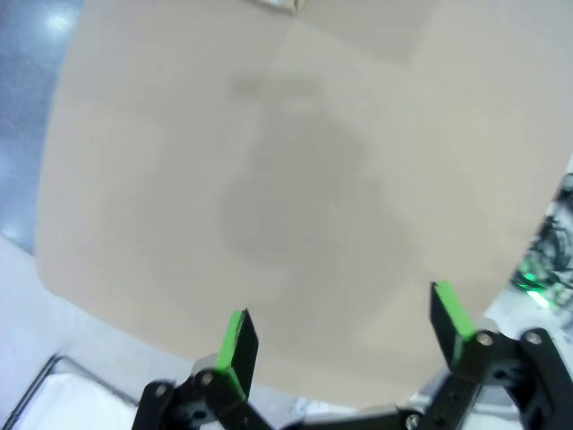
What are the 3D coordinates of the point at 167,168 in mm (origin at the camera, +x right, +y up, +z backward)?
(-123, 53, -316)

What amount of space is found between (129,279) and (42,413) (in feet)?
7.306

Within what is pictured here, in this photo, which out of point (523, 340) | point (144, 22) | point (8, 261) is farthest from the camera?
point (8, 261)

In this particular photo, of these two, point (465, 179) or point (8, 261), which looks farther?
point (8, 261)

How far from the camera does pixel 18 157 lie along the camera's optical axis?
1233 mm

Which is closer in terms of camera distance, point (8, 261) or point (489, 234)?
point (489, 234)

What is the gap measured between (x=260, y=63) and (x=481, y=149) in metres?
0.243

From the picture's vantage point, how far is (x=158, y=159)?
0.312 metres

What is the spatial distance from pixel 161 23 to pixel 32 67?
4.757 ft

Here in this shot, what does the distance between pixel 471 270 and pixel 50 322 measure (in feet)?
7.256

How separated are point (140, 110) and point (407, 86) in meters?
0.267

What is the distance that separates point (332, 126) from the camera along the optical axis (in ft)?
0.979

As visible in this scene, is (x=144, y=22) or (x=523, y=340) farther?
(x=144, y=22)

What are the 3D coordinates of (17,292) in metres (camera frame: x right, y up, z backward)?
(-1.727, -0.461, -1.523)

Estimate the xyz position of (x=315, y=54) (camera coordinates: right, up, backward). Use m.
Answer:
(0.026, 0.154, -0.274)

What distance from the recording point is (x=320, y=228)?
0.336 metres

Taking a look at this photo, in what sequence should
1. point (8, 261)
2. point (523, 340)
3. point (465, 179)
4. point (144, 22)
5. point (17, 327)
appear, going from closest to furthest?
point (523, 340)
point (144, 22)
point (465, 179)
point (8, 261)
point (17, 327)

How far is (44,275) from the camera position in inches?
14.76

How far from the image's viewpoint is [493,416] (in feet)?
4.567

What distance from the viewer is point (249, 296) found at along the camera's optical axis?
1.207 ft

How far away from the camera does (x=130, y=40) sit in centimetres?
26.8

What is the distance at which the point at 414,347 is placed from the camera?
396 mm

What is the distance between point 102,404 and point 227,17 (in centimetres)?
232.9
